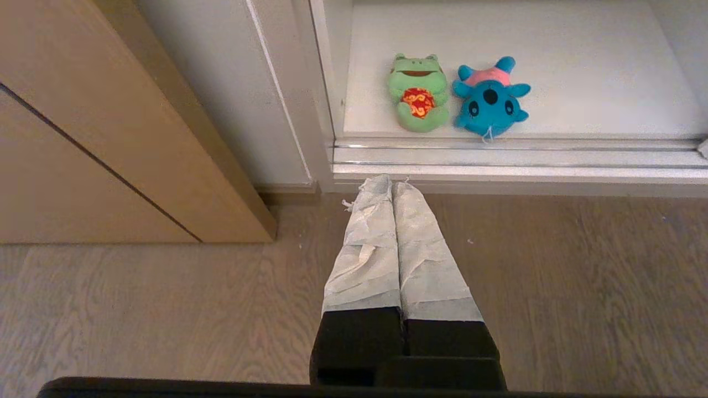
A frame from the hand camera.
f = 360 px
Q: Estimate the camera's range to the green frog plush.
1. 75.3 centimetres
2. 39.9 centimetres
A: 1
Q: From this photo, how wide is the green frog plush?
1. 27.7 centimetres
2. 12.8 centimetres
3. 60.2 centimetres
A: 2
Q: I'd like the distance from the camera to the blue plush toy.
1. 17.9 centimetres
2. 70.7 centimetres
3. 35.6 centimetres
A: 2
